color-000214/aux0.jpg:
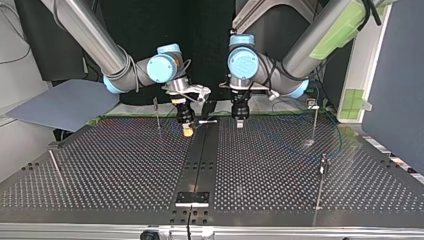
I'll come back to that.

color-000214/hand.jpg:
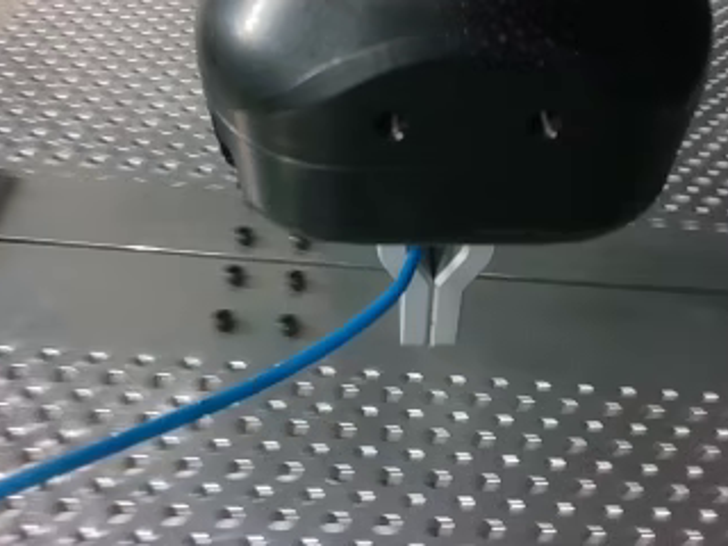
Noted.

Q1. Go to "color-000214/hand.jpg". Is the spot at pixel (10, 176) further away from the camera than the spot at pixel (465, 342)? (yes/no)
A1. yes

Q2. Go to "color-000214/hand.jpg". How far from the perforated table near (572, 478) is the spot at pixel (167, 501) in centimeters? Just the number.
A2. 16.2

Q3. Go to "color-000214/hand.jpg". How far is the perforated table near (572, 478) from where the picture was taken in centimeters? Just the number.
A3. 28.2

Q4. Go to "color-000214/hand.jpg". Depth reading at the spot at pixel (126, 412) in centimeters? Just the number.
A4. 28.7

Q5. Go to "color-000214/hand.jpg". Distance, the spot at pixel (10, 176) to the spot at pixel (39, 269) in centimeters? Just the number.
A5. 7.8

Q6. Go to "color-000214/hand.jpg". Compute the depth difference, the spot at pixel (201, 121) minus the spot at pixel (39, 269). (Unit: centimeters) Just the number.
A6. 10.0

